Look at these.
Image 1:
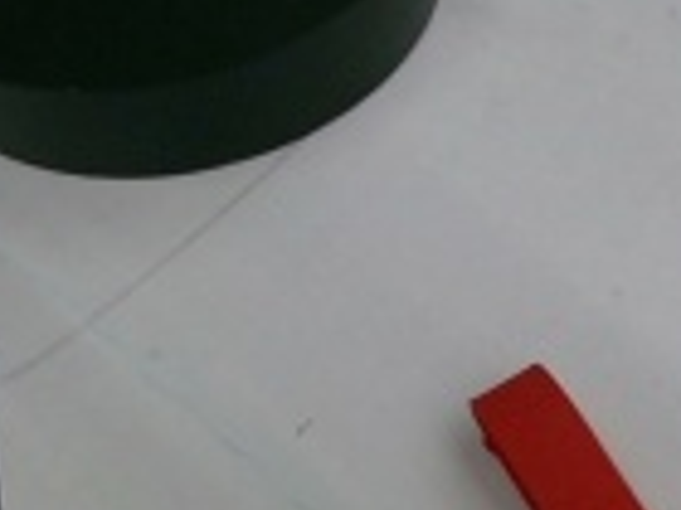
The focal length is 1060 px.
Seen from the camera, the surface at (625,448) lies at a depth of 206 millimetres.
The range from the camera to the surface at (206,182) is 258 millimetres.
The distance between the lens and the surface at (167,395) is 223 millimetres.
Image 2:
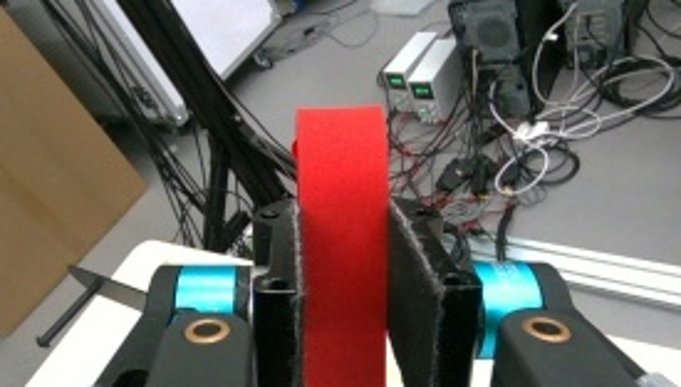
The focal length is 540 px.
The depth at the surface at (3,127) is 1579 millimetres.
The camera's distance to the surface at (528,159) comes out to 1356 millimetres.
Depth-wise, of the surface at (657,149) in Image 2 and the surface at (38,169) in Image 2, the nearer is the surface at (657,149) in Image 2.
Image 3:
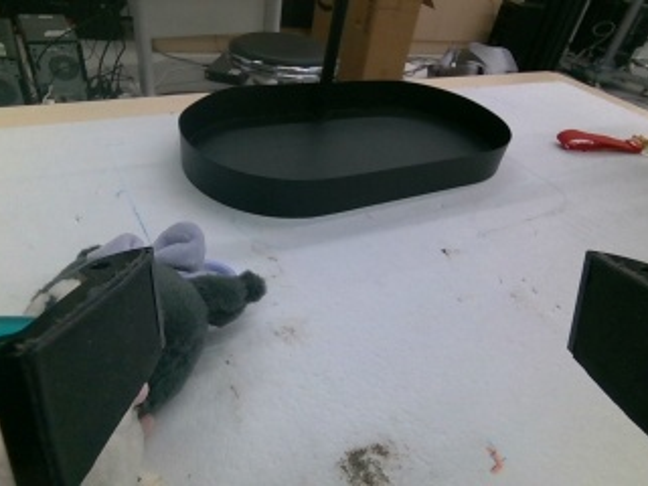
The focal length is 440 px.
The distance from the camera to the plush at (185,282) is 181 millimetres.
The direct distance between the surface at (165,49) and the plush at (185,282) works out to 2188 millimetres.
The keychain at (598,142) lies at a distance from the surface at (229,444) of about 479 millimetres.
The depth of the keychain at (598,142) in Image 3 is 467 millimetres.
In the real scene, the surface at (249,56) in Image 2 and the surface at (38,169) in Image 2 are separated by 993 millimetres, point to point.
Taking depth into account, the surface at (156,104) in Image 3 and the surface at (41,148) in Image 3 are 148 millimetres apart.
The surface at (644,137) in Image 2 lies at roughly 1293 millimetres from the camera.
